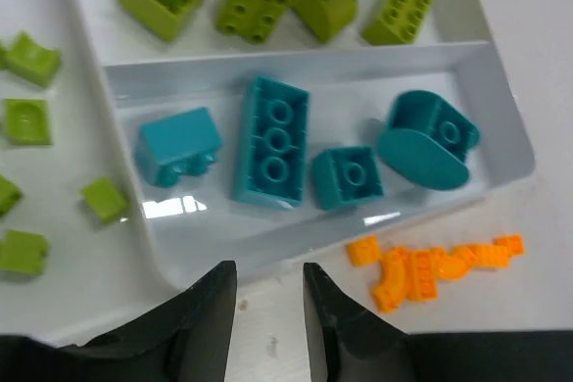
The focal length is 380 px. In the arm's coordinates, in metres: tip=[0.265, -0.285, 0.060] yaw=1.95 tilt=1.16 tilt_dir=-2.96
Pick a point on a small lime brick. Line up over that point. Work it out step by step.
Small lime brick: at (101, 194)
Where the gripper would land: (235, 282)
Gap right in the picture ≈ -0.066 m
Gap up in the picture ≈ 0.035 m
Picture right, in the arm's axes = (cos(yaw), sin(yaw)) = (cos(1.95), sin(1.95)) = (-0.370, 0.929)
Picture up, in the arm's axes = (-sin(yaw), cos(yaw)) = (-0.929, -0.370)
Move = gap right * picture right + gap up * picture up = -0.066 * (-0.370, 0.929) + 0.035 * (-0.929, -0.370) = (-0.008, -0.074) m
New position = tip + move = (0.265, -0.285) + (-0.008, -0.074) = (0.257, -0.359) m
Distance to move = sqrt((-0.008)^2 + (-0.074)^2) = 0.074 m
Lined up before moving (within 0.02 m)? 0.074 >= 0.02, so no
